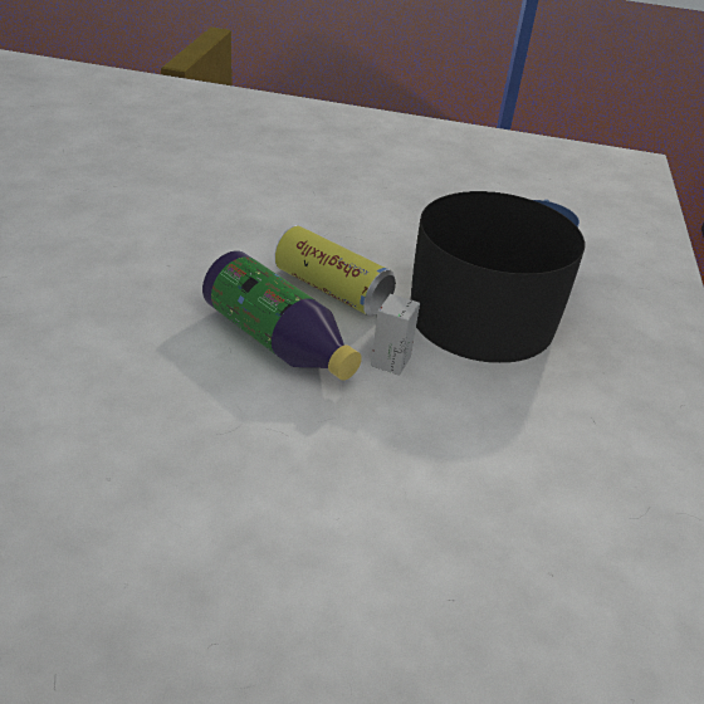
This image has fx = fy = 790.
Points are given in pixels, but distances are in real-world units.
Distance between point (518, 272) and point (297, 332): 31 cm
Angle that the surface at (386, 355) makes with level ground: 90 deg
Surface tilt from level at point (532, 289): 90 deg
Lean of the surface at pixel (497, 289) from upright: 0 deg
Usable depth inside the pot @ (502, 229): 11 cm
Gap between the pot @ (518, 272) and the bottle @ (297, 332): 10 cm
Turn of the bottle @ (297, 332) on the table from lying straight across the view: 45 deg
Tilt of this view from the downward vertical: 52 deg
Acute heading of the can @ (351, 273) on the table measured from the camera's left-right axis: 38 deg
